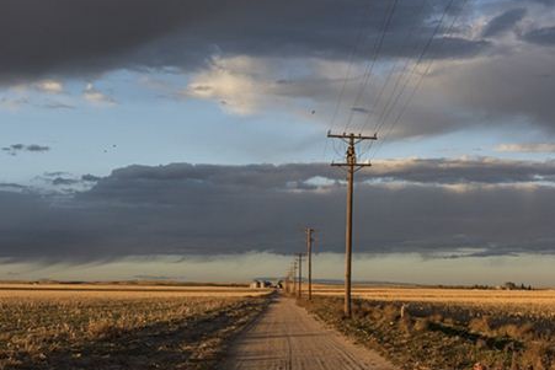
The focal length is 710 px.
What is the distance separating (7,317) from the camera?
146ft

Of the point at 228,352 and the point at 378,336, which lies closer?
the point at 228,352

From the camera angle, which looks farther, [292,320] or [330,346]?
[292,320]

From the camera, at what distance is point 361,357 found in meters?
21.3

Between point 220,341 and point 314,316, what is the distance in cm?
2212

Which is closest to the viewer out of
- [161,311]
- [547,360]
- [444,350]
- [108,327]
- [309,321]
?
[547,360]

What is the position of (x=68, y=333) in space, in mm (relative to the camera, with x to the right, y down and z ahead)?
(-7552, 5375, 25645)

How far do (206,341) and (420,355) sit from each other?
956 centimetres

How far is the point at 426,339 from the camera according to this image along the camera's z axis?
25797 millimetres

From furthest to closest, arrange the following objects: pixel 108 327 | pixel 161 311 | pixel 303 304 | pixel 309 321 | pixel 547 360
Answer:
pixel 303 304 > pixel 161 311 > pixel 309 321 > pixel 108 327 > pixel 547 360

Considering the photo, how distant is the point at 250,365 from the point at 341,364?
245 centimetres

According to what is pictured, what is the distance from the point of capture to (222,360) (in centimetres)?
2060

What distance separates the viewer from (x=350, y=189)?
4568cm

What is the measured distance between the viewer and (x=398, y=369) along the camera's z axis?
59.3 feet

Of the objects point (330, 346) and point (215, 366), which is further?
point (330, 346)

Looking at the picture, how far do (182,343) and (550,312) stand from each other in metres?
44.8

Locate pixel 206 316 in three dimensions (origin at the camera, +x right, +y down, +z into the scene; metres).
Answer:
(-4.51, 8.30, 44.99)

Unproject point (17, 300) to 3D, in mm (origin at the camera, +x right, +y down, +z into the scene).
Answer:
(-28691, 12788, 78270)

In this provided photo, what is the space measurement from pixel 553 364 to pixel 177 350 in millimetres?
12334

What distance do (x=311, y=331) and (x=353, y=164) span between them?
15384mm

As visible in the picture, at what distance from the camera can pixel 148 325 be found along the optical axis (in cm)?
3305

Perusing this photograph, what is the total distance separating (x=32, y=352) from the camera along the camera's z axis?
18.6 metres

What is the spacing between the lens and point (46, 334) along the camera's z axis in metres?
25.5
